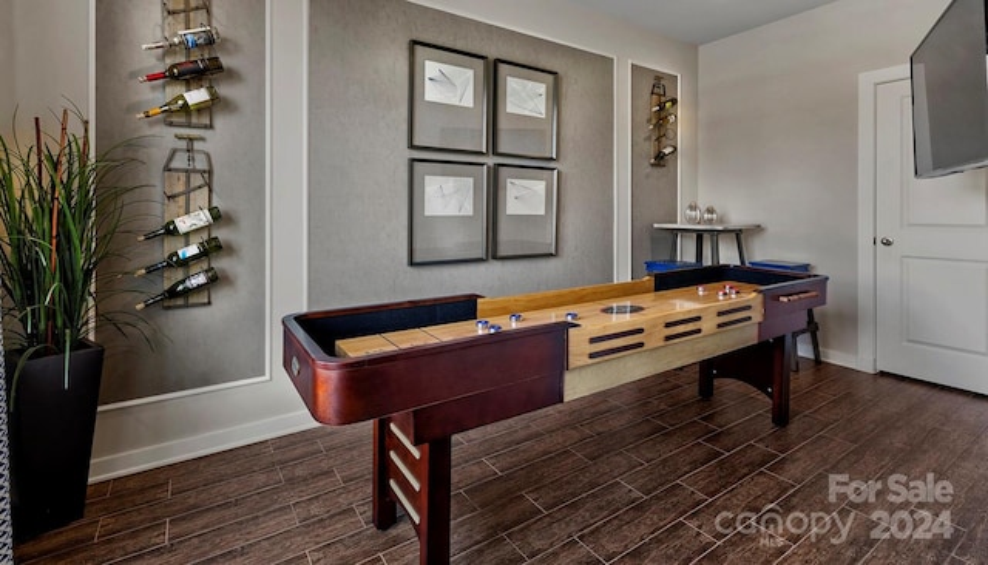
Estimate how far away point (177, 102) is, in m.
2.430
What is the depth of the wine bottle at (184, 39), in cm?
241.0
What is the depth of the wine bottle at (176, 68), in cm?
240.8
